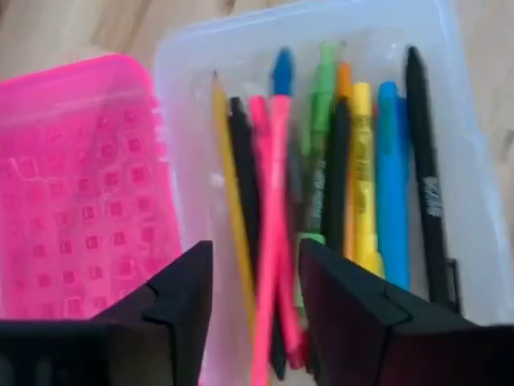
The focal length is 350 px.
Which one, up or down in the camera frame, makes the tool point straight at the yellow pen @ (220, 100)?
Up in the wrist-cam view.
If the end effector wanted to touch the black pen @ (441, 283), how should it shift along each of its own axes? Use centimeters. No need to be exact.
About 9 centimetres right, 4 centimetres down and 4 centimetres forward.
Is the yellow pen @ (220, 100) leftwards compared to the claw?
yes
